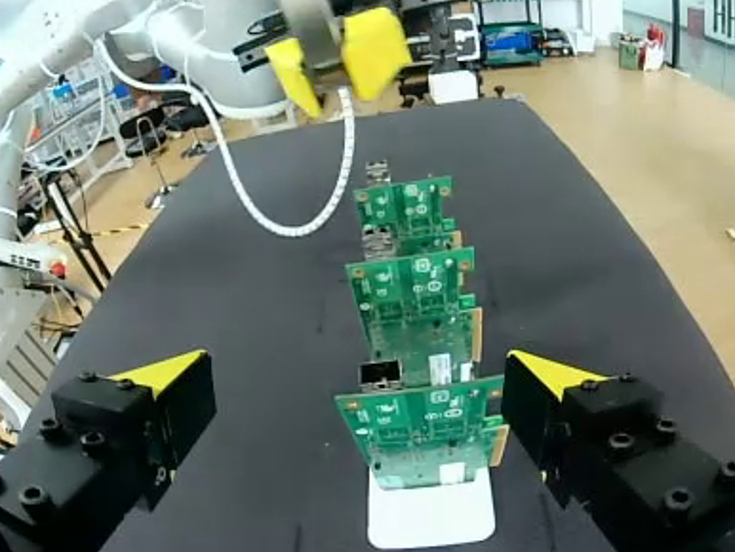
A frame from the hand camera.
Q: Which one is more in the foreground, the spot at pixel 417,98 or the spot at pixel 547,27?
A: Weighing the spot at pixel 417,98 against the spot at pixel 547,27 for camera distance, the nearer is the spot at pixel 417,98.
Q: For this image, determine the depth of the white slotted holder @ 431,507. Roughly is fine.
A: The white slotted holder @ 431,507 appears at a camera distance of 226 mm.
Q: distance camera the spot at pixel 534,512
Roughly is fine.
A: The spot at pixel 534,512 has a depth from the camera of 209 mm.
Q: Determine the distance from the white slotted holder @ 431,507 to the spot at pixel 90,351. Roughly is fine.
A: From the white slotted holder @ 431,507 to the spot at pixel 90,351 it is 412 mm.
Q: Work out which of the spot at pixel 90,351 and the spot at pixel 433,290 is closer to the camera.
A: Of the spot at pixel 90,351 and the spot at pixel 433,290, nearest the camera position is the spot at pixel 433,290.
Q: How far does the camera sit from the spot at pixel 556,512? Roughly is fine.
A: Relative to the camera, the spot at pixel 556,512 sits at a depth of 204 mm.
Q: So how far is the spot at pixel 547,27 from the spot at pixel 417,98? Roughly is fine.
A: The spot at pixel 547,27 and the spot at pixel 417,98 sit about 2247 mm from each other.
